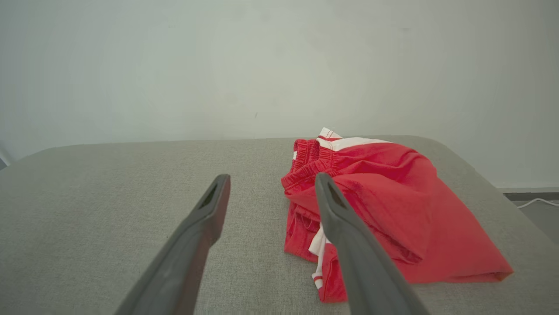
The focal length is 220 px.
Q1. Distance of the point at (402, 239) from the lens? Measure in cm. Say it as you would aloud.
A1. nineteen centimetres

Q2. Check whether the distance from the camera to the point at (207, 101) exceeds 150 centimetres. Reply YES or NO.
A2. NO

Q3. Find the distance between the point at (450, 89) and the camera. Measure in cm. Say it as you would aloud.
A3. fifty-four centimetres

